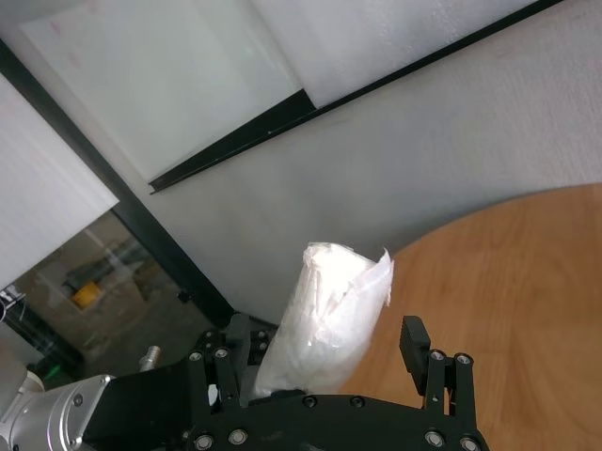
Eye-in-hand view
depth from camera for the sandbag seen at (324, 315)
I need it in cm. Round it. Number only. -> 18
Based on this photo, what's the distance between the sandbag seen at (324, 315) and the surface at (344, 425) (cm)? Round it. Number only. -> 8
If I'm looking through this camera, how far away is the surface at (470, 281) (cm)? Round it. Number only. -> 48
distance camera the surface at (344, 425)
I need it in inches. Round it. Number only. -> 4
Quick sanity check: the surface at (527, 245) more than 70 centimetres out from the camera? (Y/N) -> N
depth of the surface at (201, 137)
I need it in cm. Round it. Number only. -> 109
